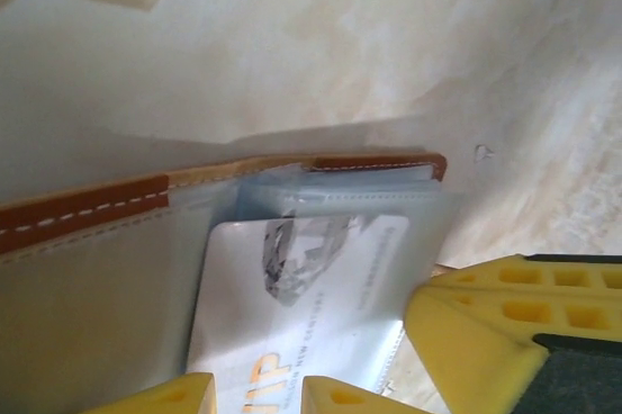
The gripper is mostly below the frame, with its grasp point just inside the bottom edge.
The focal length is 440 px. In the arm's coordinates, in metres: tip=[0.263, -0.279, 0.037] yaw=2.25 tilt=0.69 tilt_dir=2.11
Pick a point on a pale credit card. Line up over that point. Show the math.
Pale credit card: pixel (289, 286)
Where the gripper would land: (230, 366)
Gap right in the image ~ 0.015 m
Gap up in the image ~ 0.016 m
Image right, in the arm's axes = (cos(yaw), sin(yaw)) = (cos(2.25), sin(2.25)) = (-0.628, 0.778)
Image up, in the arm's axes = (-sin(yaw), cos(yaw)) = (-0.778, -0.628)
Move = gap right * image right + gap up * image up = 0.015 * (-0.628, 0.778) + 0.016 * (-0.778, -0.628) = (-0.022, 0.002) m
Target = tip + move = (0.263, -0.279) + (-0.022, 0.002) = (0.241, -0.277) m
Length of the move = sqrt((-0.022)**2 + 0.002**2) = 0.022 m
Lined up to begin with (within 0.02 m)? 0.022 >= 0.02, so no
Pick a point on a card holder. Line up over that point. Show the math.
Card holder: pixel (50, 304)
Where the gripper would land: (230, 366)
Gap right in the image ~ -0.031 m
Gap up in the image ~ 0.027 m
Image right, in the arm's axes = (cos(yaw), sin(yaw)) = (cos(2.25), sin(2.25)) = (-0.628, 0.778)
Image up, in the arm's axes = (-sin(yaw), cos(yaw)) = (-0.778, -0.628)
Move = gap right * image right + gap up * image up = -0.031 * (-0.628, 0.778) + 0.027 * (-0.778, -0.628) = (-0.002, -0.041) m
Target = tip + move = (0.263, -0.279) + (-0.002, -0.041) = (0.261, -0.320) m
Length of the move = sqrt((-0.002)**2 + (-0.041)**2) = 0.041 m
Lined up to begin with (within 0.02 m)? 0.041 >= 0.02, so no
